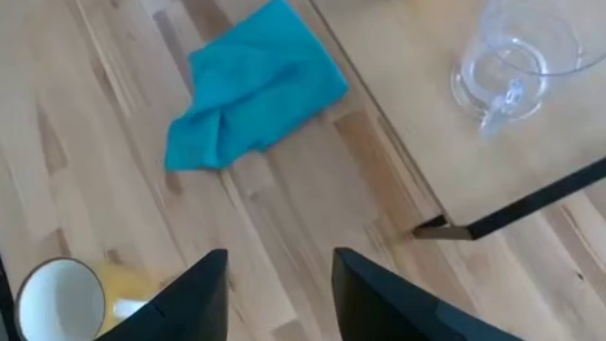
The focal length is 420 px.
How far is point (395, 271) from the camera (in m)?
0.442
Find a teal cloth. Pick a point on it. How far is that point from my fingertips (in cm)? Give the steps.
Where the fingertips would meet: at (286, 265), depth ≈ 10.9 cm
Teal cloth: at (267, 78), depth ≈ 48.8 cm
Ahead = object depth - fingertip depth = 48.8 - 10.9 = 37.9 cm
Right of the fingertips ≈ 1.5 cm
Down from the fingertips ≈ -15.3 cm
Straight-line distance = sqrt(ahead^2 + right^2 + down^2) = sqrt(37.9^2 + 1.5^2 + (-15.3)^2) = 40.9 cm
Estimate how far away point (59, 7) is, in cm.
60.1
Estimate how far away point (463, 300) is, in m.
0.423
